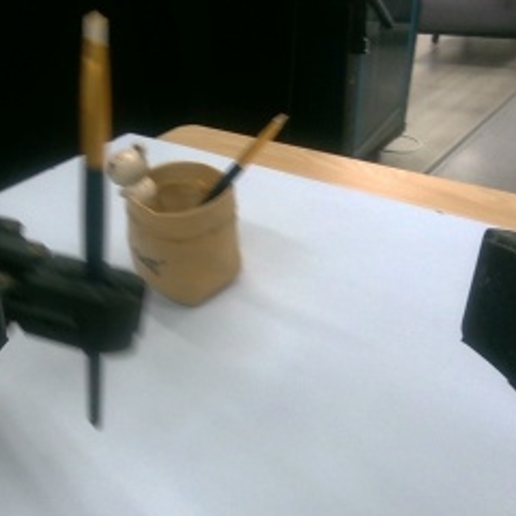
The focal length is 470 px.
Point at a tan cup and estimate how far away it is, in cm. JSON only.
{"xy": [181, 231], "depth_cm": 29.1}
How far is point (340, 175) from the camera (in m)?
0.506
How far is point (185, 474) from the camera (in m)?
0.230
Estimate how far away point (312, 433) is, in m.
0.240
